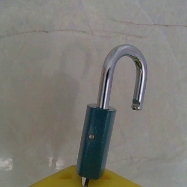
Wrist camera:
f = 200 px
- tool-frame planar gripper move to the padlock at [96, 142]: 0 inches right, 1 inch up
